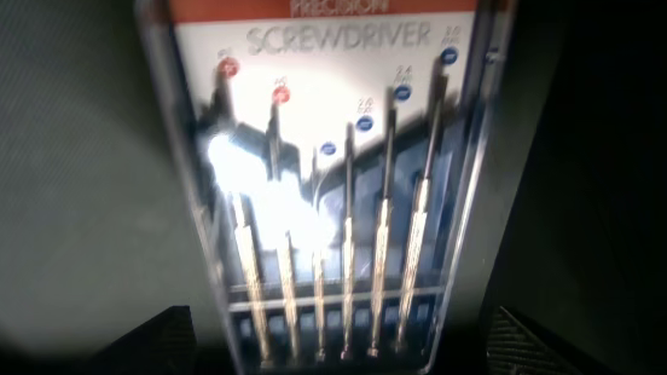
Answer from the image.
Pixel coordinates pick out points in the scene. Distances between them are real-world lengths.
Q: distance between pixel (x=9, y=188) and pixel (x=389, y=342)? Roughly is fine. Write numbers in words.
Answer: one hundred thirty millimetres
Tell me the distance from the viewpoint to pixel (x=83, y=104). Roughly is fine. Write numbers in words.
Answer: ninety-four millimetres
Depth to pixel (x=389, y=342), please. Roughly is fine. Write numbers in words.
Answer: one hundred forty-seven millimetres
